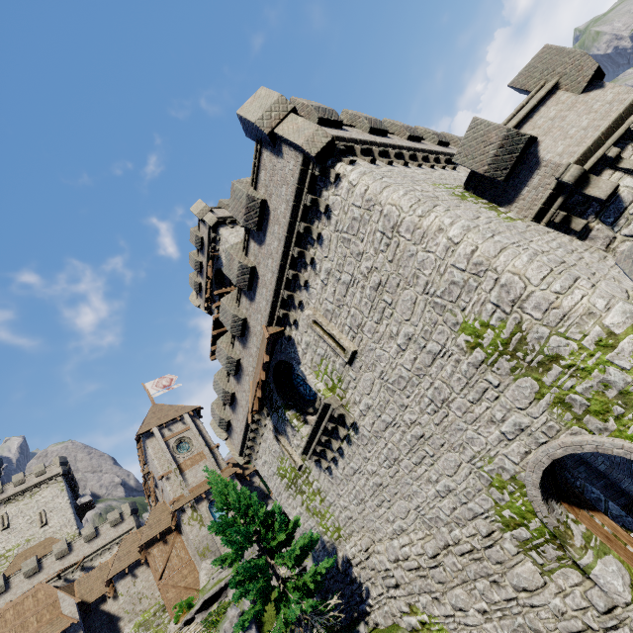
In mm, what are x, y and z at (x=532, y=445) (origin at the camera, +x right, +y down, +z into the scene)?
(5270, 3148, 7719)

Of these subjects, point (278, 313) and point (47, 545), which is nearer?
point (278, 313)

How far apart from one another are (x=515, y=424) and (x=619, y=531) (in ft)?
11.9

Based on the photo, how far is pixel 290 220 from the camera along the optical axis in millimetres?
11445

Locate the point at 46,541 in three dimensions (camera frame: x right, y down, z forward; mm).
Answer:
(-37921, 31659, 44531)

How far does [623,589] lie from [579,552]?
902mm

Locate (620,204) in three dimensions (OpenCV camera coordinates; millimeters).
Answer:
(8558, -3159, 8906)

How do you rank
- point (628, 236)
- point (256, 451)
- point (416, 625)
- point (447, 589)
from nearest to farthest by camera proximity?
point (628, 236) < point (447, 589) < point (416, 625) < point (256, 451)

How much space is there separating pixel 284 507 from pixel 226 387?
8281 millimetres

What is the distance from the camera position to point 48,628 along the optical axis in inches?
1021

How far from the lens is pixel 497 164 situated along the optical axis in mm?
9891

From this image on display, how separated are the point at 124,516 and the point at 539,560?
177ft

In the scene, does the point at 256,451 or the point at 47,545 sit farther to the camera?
the point at 47,545

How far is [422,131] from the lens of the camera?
17.7 meters

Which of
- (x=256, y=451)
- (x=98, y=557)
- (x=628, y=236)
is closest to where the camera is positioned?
(x=628, y=236)

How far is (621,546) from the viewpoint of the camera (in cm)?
767

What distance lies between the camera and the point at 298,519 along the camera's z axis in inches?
584

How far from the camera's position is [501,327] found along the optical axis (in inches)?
296

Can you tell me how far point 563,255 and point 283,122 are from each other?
920cm

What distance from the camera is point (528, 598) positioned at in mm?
8453

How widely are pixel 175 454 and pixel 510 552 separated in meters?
32.7

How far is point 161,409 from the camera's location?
38219 millimetres
